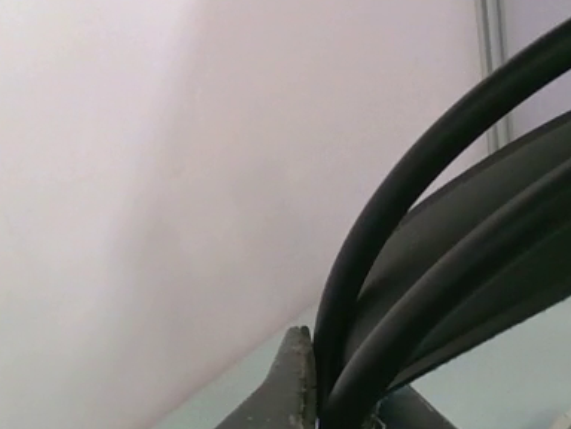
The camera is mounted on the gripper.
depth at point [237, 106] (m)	0.676
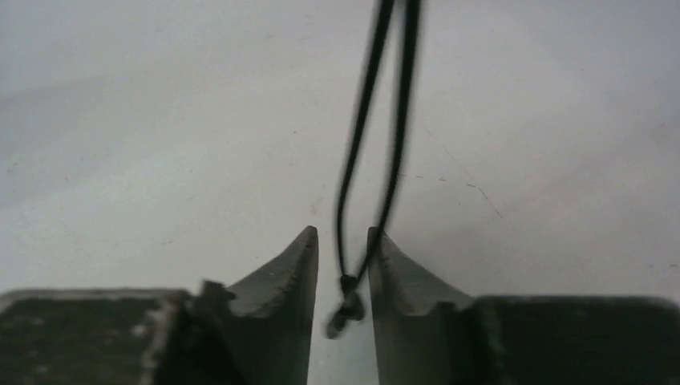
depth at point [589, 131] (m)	0.268
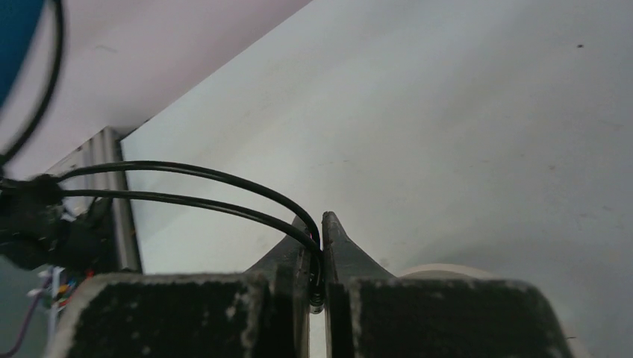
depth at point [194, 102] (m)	0.596
